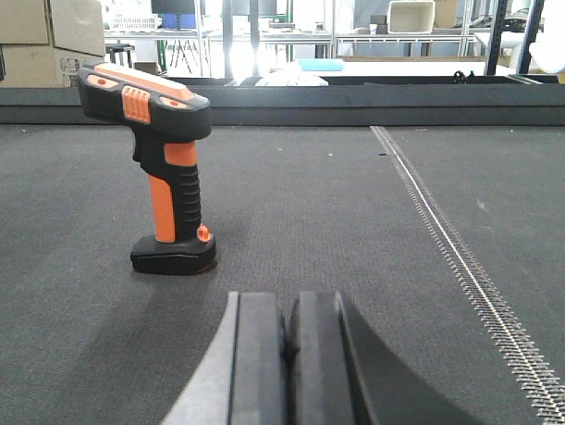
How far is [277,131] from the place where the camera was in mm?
949

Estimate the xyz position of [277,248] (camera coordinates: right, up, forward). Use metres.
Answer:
(-0.004, -0.038, 0.483)

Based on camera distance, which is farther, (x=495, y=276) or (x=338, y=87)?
(x=338, y=87)

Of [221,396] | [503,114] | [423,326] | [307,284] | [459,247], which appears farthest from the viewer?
[503,114]

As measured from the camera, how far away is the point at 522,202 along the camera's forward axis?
1.924ft

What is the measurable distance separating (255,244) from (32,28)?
79.4cm

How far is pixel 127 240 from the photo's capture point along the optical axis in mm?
506

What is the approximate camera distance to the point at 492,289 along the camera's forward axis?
40.7 centimetres

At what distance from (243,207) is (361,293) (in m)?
0.228

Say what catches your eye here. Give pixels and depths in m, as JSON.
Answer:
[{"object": "scanner gun", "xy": [161, 169], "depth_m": 0.403}]

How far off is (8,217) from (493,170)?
0.666m

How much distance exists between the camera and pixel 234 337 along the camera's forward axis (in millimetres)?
96

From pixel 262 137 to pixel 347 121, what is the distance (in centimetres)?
19.8

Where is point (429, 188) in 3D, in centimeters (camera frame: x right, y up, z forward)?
(20.4, 3.3, 63.7)

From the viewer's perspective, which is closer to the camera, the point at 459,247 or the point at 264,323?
the point at 264,323

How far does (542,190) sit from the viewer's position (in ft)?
2.038

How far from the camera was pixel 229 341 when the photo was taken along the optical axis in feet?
0.313

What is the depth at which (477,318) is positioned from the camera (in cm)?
37.0
